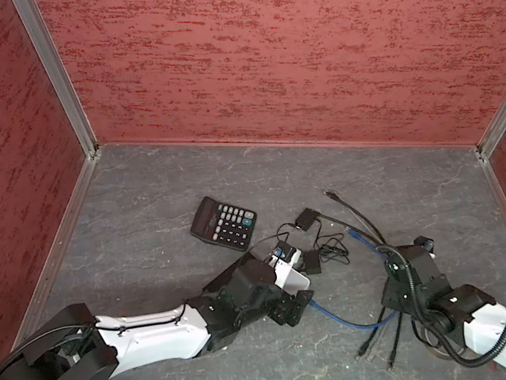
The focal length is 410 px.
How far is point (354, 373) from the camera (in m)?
0.835
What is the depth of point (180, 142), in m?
1.262
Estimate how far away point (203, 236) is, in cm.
100.9
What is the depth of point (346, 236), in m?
1.045
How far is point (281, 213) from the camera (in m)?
1.088
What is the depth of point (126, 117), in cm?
119.6
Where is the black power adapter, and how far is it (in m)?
(309, 217), 1.064 m
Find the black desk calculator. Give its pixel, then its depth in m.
(216, 222), 1.032 m
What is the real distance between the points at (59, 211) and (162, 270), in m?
0.363
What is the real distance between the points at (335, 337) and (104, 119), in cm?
86.4
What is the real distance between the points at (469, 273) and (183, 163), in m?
0.806
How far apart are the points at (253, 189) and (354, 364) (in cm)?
50.9
